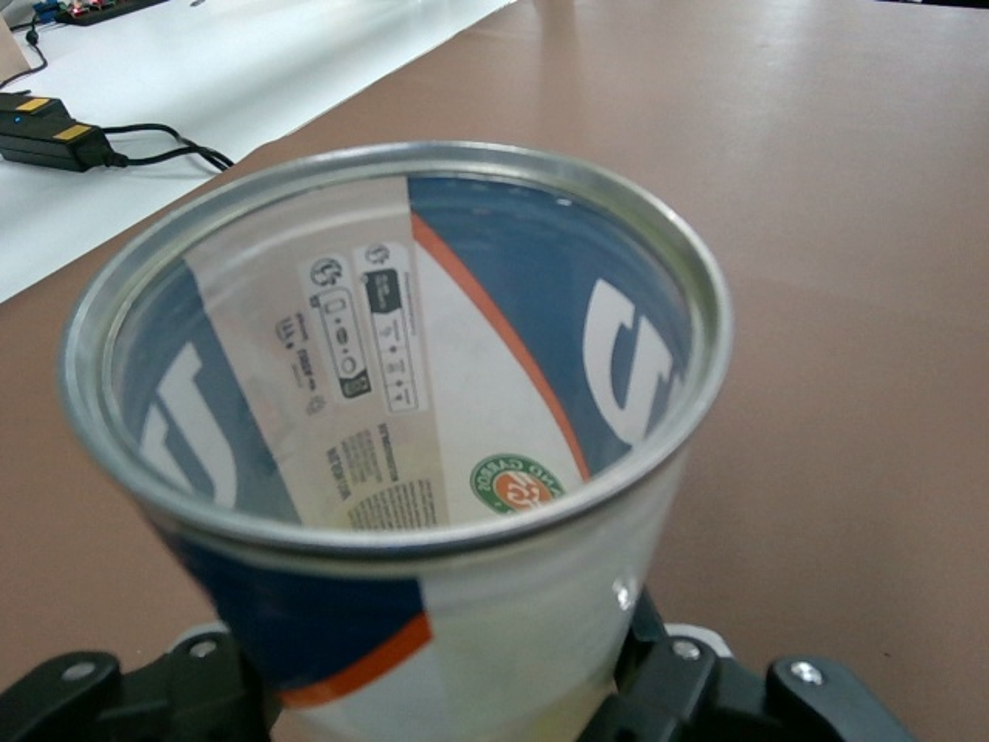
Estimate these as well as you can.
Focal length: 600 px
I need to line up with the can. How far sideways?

0.017 meters left

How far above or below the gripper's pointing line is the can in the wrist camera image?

0.060 meters up

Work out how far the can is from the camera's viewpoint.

0.158 meters

